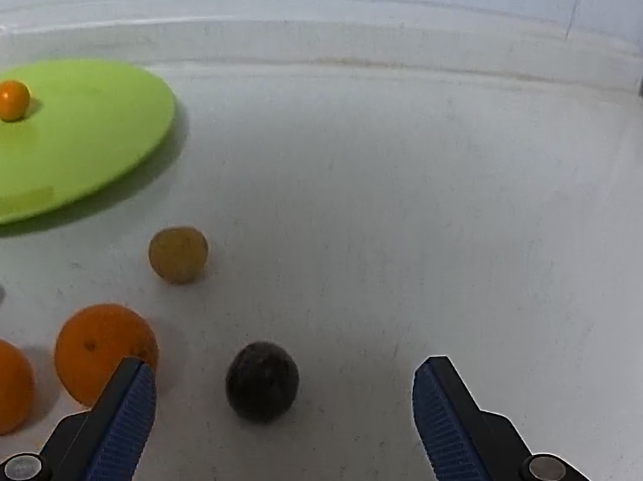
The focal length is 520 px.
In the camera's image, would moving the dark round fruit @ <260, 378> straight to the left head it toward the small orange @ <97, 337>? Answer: yes
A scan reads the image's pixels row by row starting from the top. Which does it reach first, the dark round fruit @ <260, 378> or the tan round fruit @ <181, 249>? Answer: the tan round fruit
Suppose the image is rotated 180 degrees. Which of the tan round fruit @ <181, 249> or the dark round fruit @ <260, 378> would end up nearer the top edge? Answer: the dark round fruit
